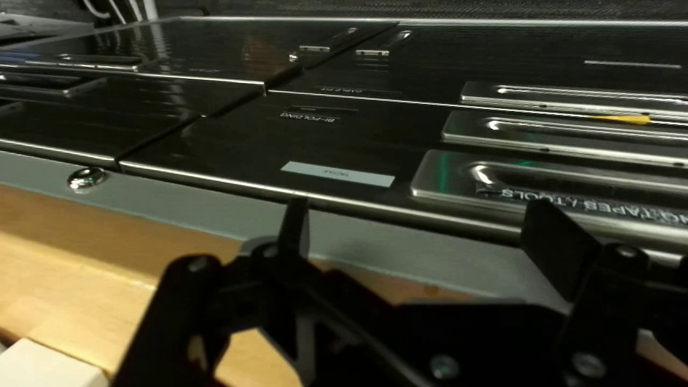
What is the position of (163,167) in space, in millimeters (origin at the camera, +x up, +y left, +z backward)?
(17, 109, -233)

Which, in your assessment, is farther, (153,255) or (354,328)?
(153,255)

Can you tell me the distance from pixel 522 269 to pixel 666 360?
1.96 inches

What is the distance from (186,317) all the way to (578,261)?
0.116 meters

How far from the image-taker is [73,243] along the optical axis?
17.9 centimetres

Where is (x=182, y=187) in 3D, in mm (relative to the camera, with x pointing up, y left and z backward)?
(4, 90, -217)

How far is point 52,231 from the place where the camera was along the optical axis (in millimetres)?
186

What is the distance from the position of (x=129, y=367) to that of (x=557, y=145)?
0.233 metres

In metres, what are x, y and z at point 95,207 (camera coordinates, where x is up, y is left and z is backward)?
(-0.006, 0.129, -0.203)

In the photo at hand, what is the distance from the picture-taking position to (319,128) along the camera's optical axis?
27.5 centimetres

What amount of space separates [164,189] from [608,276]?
0.667 feet

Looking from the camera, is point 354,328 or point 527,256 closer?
point 354,328

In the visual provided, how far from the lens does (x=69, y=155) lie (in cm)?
25.5

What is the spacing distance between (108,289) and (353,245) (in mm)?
108

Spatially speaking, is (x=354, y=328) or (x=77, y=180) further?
(x=77, y=180)

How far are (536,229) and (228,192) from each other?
6.07 inches

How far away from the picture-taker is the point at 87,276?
0.563 ft

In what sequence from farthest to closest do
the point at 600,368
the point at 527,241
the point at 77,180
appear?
the point at 77,180
the point at 527,241
the point at 600,368

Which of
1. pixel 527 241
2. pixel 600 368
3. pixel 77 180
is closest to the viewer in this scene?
pixel 600 368

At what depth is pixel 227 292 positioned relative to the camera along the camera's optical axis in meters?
0.108

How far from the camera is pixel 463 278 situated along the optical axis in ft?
0.504

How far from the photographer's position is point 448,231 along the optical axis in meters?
0.180

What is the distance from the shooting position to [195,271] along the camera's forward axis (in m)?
0.102
